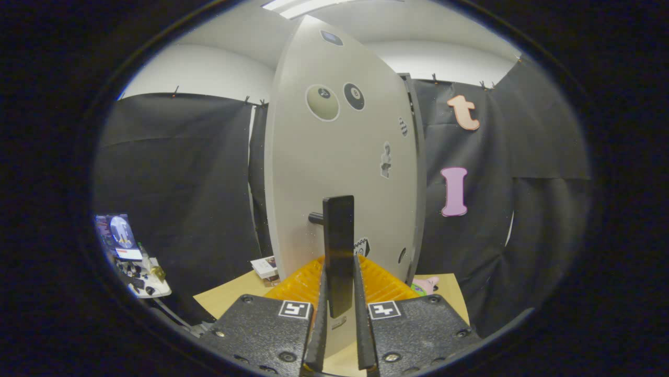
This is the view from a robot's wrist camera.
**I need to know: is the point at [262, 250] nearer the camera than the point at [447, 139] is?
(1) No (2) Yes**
(1)

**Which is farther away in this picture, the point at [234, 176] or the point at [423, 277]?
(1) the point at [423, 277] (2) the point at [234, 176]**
(2)

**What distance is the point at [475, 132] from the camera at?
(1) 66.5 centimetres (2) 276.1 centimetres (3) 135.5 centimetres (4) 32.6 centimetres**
(1)

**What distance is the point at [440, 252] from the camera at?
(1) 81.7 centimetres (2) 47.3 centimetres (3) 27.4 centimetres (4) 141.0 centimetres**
(1)

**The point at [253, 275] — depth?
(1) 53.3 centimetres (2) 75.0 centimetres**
(2)

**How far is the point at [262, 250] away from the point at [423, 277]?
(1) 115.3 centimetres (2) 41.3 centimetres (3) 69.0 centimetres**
(1)

